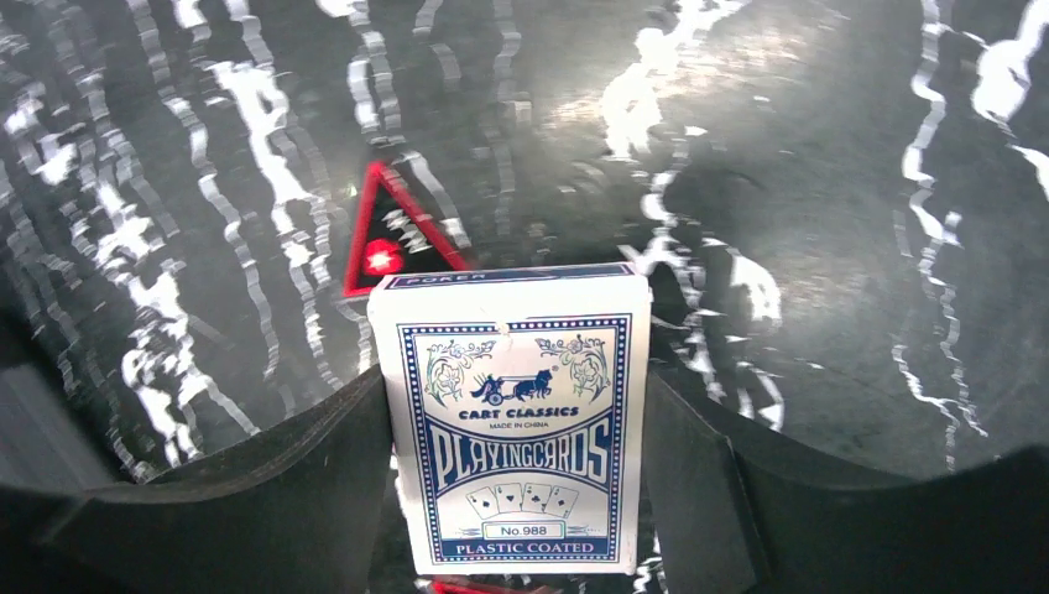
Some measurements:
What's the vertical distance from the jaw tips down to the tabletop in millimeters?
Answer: 66
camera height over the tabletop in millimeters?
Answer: 198
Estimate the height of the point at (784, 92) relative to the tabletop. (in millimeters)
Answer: 0
